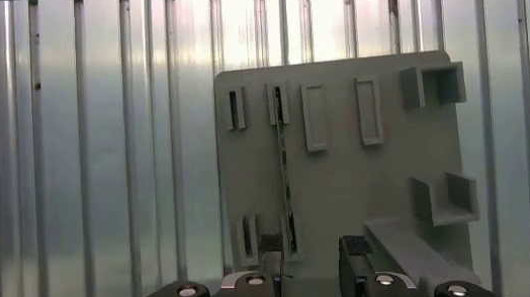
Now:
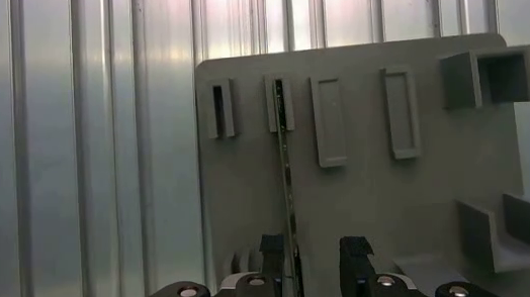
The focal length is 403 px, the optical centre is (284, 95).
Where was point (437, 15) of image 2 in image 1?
[398, 36]
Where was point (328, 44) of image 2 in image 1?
[314, 58]
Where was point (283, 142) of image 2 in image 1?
[281, 133]
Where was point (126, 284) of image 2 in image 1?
[163, 239]
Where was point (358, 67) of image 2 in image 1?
[337, 76]
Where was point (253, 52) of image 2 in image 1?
[258, 64]
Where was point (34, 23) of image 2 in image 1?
[92, 43]
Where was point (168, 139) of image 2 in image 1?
[194, 131]
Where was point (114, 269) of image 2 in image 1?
[154, 228]
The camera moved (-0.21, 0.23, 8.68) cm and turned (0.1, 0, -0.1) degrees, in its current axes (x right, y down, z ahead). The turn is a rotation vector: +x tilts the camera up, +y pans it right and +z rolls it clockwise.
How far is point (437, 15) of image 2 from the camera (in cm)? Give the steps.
In image 1: (398, 36)
Lens distortion: small
With the camera's turn undone = (398, 36) rotated by (-0.1, 0, 0.1) degrees = (398, 37)
Parallax in x = 398 - 437 = -39 px
Pixels from centre = 398 - 284 = 114 px
Depth = (focal length × move right - pixels from centre × move ahead) / parallax = (403 × (-0.21) - 114 × 8.68) / (-39) = (-84.63 - 989.52) / (-39) = -1074.15 / (-39) = 27.5 cm
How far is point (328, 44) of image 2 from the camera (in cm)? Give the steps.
In image 1: (314, 58)
Lens distortion: small
With the camera's turn undone = (314, 58) rotated by (-0.1, 0, 0.1) degrees = (314, 59)
Parallax in y = 59 - 44 = 15 px
Pixels from centre = 59 - 95 = -36 px
Depth = (focal length × move down - pixels from centre × move ahead) / parallax = (403 × 0.23 - (-36) × 8.68) / 15 = (92.69 - (-312.48)) / 15 = 405.17 / 15 = 27.0 cm
